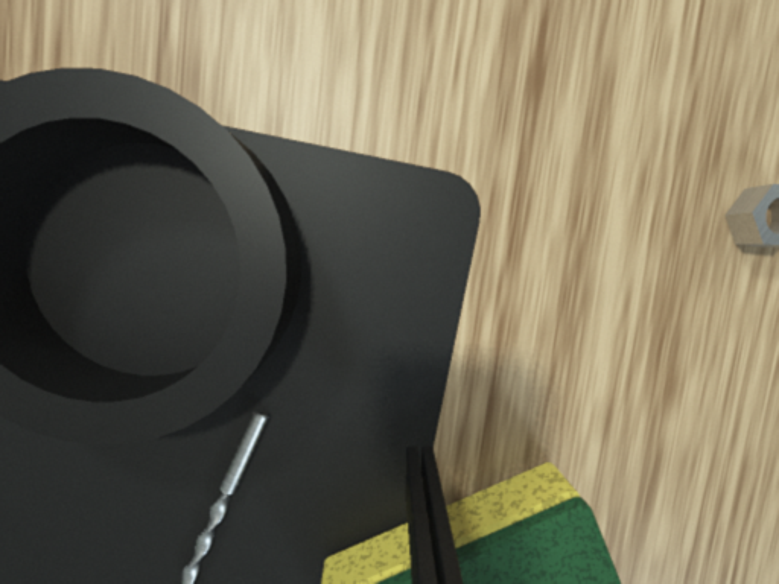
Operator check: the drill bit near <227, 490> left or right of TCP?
Left
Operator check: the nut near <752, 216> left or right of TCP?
Right
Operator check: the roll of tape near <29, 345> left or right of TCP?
Left
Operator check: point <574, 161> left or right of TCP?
Right
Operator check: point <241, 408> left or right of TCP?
Left
